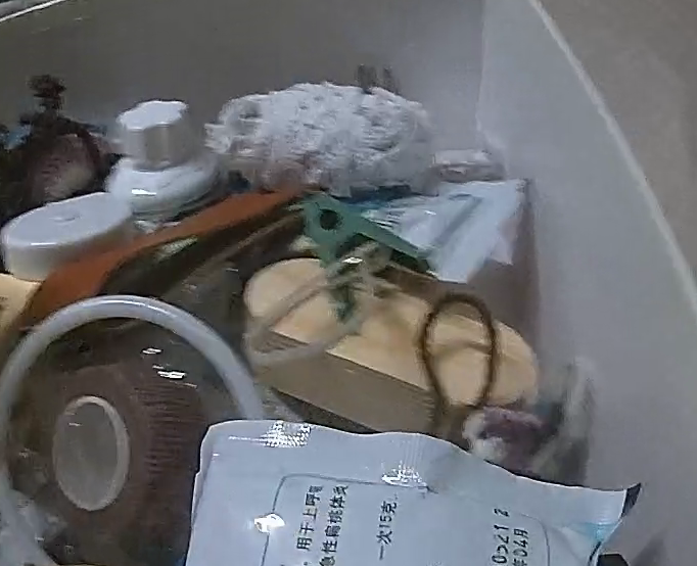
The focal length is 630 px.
<question>How far is the spot at pixel 685,7 away from the spot at pixel 498,32? In metres, please. Number only.</question>
<answer>0.343</answer>
<question>How far is the spot at pixel 586,16 away from the spot at pixel 118,237? In metres, please. Number only.</question>
<answer>0.398</answer>
<question>How far is the spot at pixel 511,419 away from the spot at pixel 561,81? In metres, please. Number only.</question>
<answer>0.102</answer>
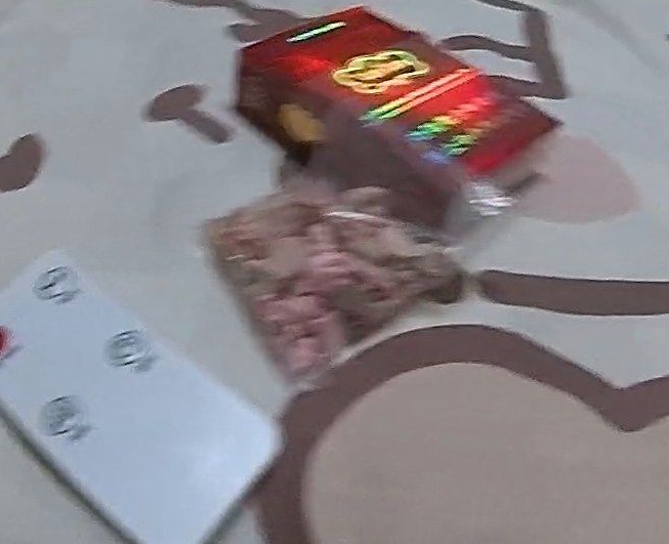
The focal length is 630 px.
<question>How far is the spot at pixel 317,401 away from the spot at pixel 556,155? In metres, please. Number only.</question>
<answer>0.120</answer>
<question>How far is the spot at pixel 574,376 away from the spot at pixel 636,24? In metres, please. Number only.</question>
<answer>0.208</answer>
<question>How far is the spot at pixel 460,85 away from the spot at pixel 550,16? In metres, please. Number only.</question>
<answer>0.115</answer>
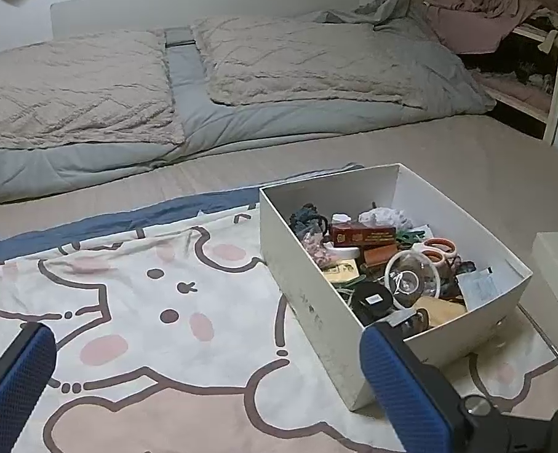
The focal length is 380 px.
<question>How far is the spot at pixel 155,217 away from the spot at pixel 508,144? In metres, please. Number only.</question>
<answer>1.056</answer>
<question>How far is the spot at pixel 53,318 away from the spot at pixel 85,334? In metres, please. Number only.</question>
<answer>0.061</answer>
<question>How far is the spot at pixel 187,124 away from the spot at pixel 326,115? In metres, please. Number only.</question>
<answer>0.372</answer>
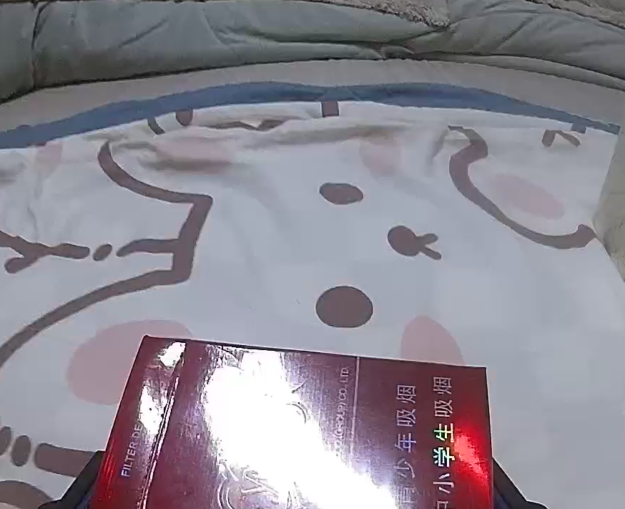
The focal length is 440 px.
<question>How far is the spot at pixel 535,130 away from the spot at pixel 410,92? In metres, please. Number only.</question>
<answer>0.105</answer>
<question>How far is the spot at pixel 267,327 away from the spot at pixel 227,154? In metres, please. Number only.</question>
<answer>0.141</answer>
<question>How far is the spot at pixel 11,468 away from the spot at pixel 30,71? In metres, please. Number only.</question>
<answer>0.610</answer>
